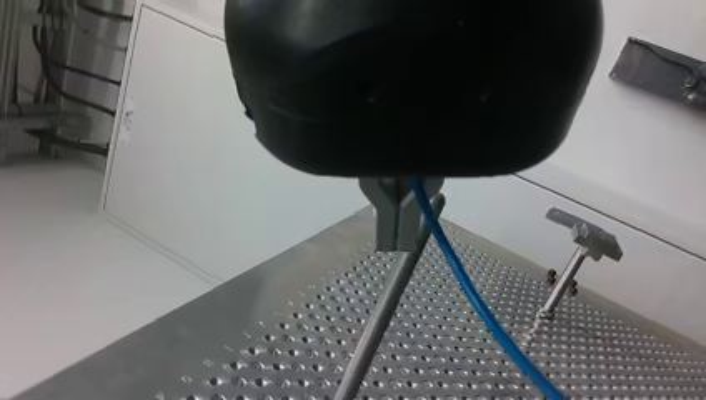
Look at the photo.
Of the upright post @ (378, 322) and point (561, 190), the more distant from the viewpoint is point (561, 190).
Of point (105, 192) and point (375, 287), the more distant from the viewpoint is point (105, 192).
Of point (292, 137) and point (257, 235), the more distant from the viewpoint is point (257, 235).
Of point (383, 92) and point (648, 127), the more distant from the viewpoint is point (648, 127).
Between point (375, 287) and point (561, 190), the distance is 784 millimeters.
